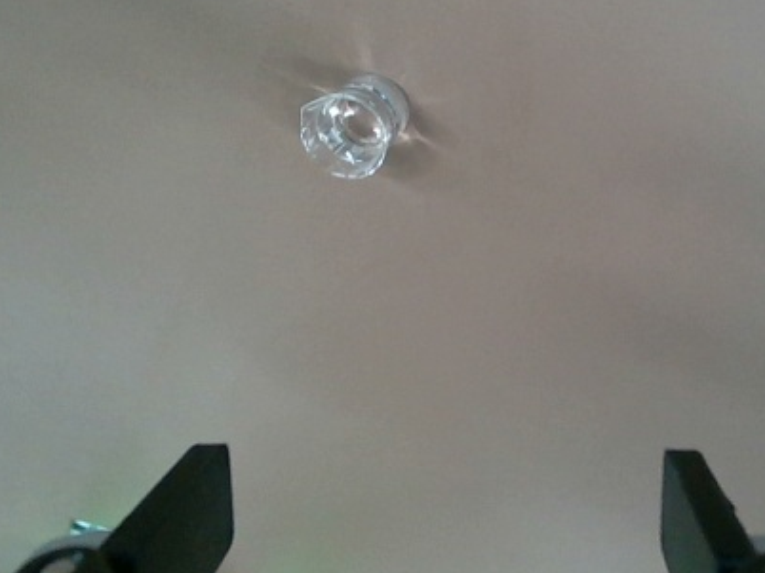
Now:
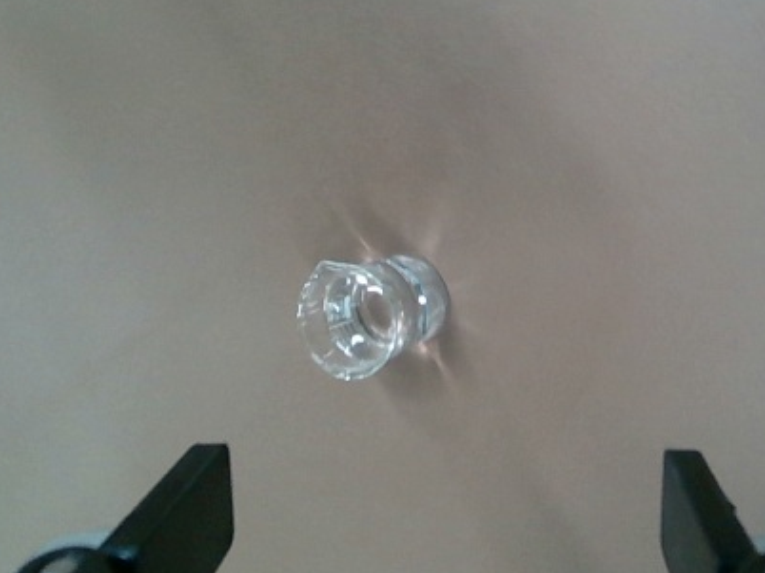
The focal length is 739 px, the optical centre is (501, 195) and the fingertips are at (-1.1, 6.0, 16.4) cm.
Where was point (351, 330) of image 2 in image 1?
[347, 148]
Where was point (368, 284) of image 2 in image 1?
[342, 112]
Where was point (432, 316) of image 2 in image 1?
[399, 107]
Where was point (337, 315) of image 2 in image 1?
[334, 143]
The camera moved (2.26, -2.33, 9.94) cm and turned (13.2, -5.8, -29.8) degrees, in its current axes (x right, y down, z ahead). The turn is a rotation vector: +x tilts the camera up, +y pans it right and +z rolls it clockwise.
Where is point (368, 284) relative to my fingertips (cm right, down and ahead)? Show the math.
Match in image 1: (342, 112)
Lens distortion: small
Without the rotation = (342, 112) rotated by (-13.2, 5.8, 29.8) degrees = (435, 228)
Shift in x = 435 − 368 = 67 px
Pixels from centre = 435 − 501 = -66 px
Depth = (focal length × move right − pixels from centre × move ahead) / shift = (739 × 2.26 − (-66) × 9.94) / 67 = (1670.14 − (-656.04)) / 67 = 2326.18 / 67 = 34.7 cm
Right of the camera = (x − centre x) × depth / focal length = (368 − 501) × 34.7 / 739 = -6.2 cm
Down from the camera = (y − centre y) × depth / focal length = (284 − 195) × 34.7 / 739 = 4.2 cm
Offset = (right, down, depth) − fingertips = (-6.2, 4.2, 34.7) − (-1.1, 6.0, 16.4) = (-5.1, -1.8, 18.3) cm
Between the fingers? no
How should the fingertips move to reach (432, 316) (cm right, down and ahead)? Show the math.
Match in image 1: (399, 107)
Lens distortion: small
Without the rotation = (399, 107) rotated by (-13.2, 5.8, 29.8) degrees = (485, 251)
Shift in y = 251 − 316 = -65 px
Pixels from centre = 251 − 195 = 56 px
Depth = (focal length × move down − pixels from centre × move ahead) / shift = (739 × (-2.33) − 56 × 9.94) / (-65) = (-1721.87 − 556.64) / (-65) = -2278.51 / (-65) = 35.1 cm
Right of the camera = (x − centre x) × depth / focal length = (432 − 501) × 35.1 / 739 = -3.3 cm
Down from the camera = (y − centre y) × depth / focal length = (316 − 195) × 35.1 / 739 = 5.7 cm
Offset = (right, down, depth) − fingertips = (-3.3, 5.7, 35.1) − (-1.1, 6.0, 16.4) = (-2.2, -0.3, 18.7) cm
Between the fingers? no
